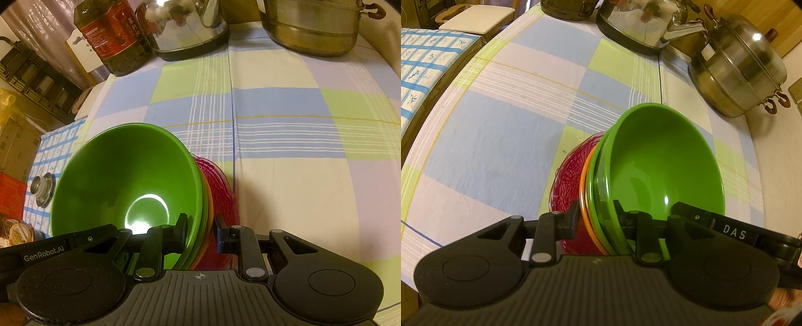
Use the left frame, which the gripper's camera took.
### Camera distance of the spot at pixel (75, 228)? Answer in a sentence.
The depth of the spot at pixel (75, 228) is 5.7 inches.

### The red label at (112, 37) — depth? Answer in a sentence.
From the viewpoint of this photo, the red label at (112, 37) is 14.2 inches away.

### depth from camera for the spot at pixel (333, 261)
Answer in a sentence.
The distance between the lens and the spot at pixel (333, 261) is 2.1 inches.

